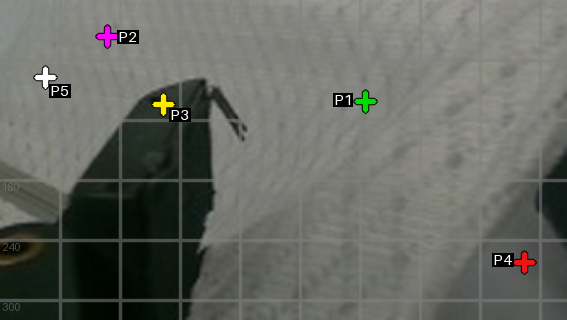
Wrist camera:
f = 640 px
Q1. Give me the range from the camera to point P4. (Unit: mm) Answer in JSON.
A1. {"value_mm": 124}

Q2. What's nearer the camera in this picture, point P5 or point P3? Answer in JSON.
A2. {"value": "point P3"}

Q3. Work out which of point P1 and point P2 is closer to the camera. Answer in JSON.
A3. {"value": "point P1"}

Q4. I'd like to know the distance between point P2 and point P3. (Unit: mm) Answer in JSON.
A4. {"value_mm": 124}

